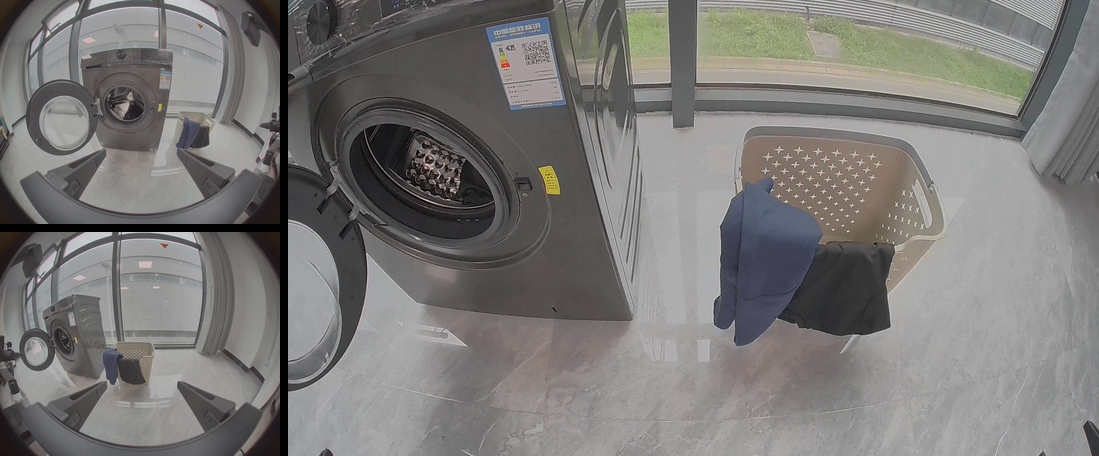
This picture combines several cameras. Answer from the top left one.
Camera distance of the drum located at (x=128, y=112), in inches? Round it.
29 in
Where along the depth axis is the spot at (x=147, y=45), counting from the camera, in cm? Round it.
90 cm
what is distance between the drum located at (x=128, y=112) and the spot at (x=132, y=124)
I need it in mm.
202 mm
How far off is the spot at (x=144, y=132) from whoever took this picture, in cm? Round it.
58 cm
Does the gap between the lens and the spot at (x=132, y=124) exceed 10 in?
Yes
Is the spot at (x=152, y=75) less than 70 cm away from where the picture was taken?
Yes
